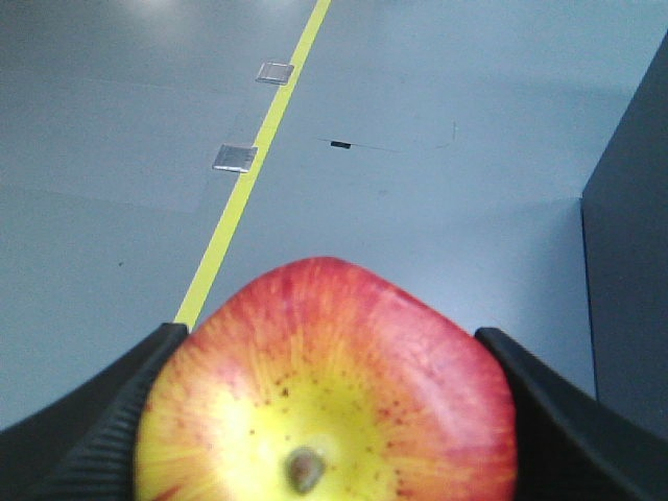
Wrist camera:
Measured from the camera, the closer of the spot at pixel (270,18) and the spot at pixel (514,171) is the spot at pixel (514,171).
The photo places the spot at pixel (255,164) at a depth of 1.64 m.
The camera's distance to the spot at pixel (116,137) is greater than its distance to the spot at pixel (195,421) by 1.65 m.
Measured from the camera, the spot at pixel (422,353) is 0.10 m away.
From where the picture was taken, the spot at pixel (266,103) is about 1.81 m away.
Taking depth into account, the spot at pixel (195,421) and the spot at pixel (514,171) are 1.60 m apart.
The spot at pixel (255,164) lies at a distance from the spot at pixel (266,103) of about 0.29 m.
